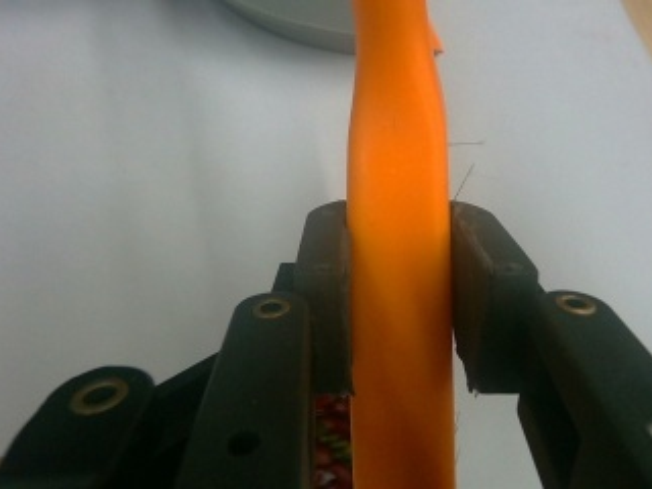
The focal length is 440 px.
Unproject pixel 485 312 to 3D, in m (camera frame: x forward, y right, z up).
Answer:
(0.074, 0.028, -0.012)

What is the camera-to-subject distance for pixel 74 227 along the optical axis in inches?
8.02

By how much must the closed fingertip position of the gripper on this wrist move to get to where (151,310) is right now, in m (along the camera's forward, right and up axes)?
(0.087, -0.093, -0.022)

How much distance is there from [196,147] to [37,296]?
0.09 metres

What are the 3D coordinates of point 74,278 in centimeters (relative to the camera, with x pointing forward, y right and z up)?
(19.7, -10.6, -1.4)

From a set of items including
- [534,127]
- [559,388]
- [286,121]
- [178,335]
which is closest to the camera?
[559,388]

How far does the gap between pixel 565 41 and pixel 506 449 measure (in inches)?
10.74

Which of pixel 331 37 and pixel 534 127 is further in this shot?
pixel 534 127

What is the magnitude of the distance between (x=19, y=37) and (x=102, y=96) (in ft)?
0.16

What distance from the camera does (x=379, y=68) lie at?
0.260 feet

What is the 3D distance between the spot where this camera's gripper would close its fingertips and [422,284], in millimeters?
26

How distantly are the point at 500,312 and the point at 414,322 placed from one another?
17 mm

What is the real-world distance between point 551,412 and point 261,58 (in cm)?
23.5

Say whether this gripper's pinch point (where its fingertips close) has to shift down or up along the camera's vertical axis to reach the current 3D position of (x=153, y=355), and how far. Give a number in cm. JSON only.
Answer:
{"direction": "down", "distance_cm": 4.0}

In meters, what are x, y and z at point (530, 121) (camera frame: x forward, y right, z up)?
(0.270, 0.130, 0.078)

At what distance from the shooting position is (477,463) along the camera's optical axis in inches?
7.85

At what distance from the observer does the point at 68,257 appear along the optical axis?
7.85 inches

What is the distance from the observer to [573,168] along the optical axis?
0.27 metres

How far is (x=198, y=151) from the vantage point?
0.23m

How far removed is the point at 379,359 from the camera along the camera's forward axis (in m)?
0.09

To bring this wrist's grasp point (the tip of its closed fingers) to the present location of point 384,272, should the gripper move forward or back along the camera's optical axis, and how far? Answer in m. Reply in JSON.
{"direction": "back", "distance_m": 0.026}

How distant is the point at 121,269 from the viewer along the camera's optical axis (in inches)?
7.93

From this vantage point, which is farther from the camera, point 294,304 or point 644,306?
point 644,306

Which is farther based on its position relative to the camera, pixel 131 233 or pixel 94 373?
pixel 131 233

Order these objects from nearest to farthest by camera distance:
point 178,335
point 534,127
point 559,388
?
point 559,388
point 178,335
point 534,127

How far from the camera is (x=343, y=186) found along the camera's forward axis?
232 mm
